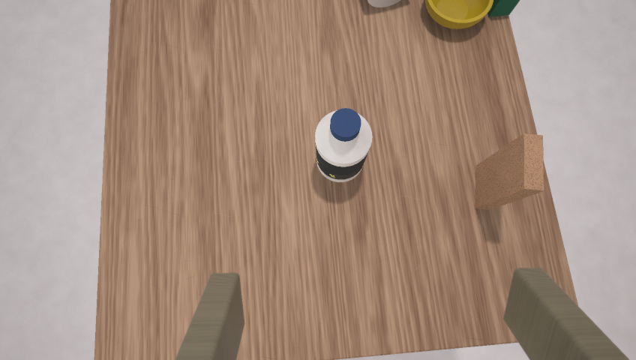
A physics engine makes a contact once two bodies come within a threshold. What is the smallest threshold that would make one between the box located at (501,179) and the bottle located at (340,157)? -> 5.7 inches
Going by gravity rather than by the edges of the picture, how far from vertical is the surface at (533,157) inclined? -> 90°
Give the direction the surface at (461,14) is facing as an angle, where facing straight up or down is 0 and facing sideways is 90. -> 1°
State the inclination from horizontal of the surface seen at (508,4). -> 90°
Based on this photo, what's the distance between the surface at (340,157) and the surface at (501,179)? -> 7.0 inches
